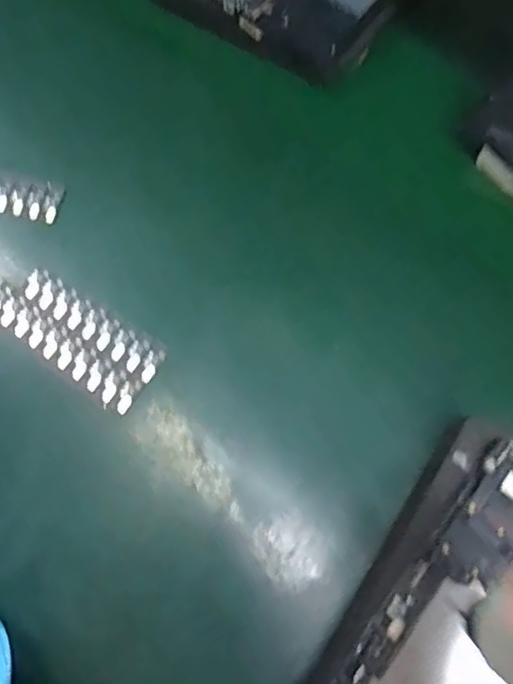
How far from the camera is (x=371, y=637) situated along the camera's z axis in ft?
0.861

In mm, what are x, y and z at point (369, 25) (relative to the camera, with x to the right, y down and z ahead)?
(71, -201, 377)

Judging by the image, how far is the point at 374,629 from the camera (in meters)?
0.264

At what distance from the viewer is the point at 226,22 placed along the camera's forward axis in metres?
0.381

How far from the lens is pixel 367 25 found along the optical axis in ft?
1.237

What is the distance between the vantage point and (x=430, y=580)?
26.6 cm

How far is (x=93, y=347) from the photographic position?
315mm

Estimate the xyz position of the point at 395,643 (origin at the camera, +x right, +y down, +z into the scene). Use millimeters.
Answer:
(56, 123, 260)

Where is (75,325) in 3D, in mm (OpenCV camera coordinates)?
(-98, -9, 319)

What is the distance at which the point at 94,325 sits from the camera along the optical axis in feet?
1.040

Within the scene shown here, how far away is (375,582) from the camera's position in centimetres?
27.9

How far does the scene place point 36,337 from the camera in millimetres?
313
